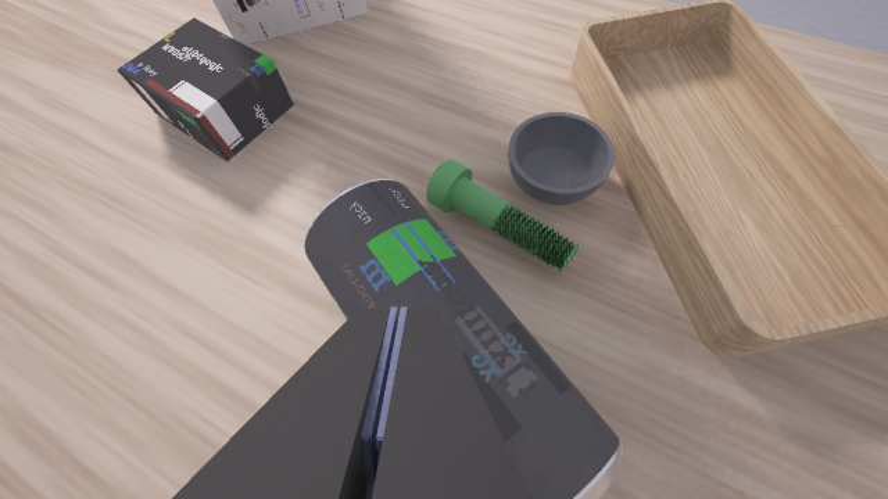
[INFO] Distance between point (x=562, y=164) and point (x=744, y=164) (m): 0.094
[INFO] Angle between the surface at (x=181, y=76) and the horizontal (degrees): 0
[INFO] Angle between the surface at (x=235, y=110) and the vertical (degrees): 0
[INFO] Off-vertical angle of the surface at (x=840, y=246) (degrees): 90
